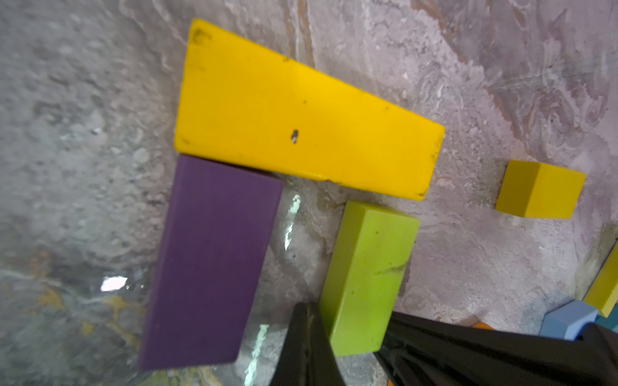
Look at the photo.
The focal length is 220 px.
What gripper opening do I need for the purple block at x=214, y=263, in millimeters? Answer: 28 millimeters, roughly.
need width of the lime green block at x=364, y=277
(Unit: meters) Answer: roughly 0.032 meters
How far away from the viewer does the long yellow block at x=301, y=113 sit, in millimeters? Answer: The long yellow block at x=301, y=113 sits about 63 millimeters away.
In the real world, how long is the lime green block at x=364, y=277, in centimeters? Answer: I'd put the lime green block at x=364, y=277 at 6.1 centimeters.
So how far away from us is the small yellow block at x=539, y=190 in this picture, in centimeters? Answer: That's 12.2 centimeters.
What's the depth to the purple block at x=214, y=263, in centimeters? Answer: It's about 6.3 centimeters away.
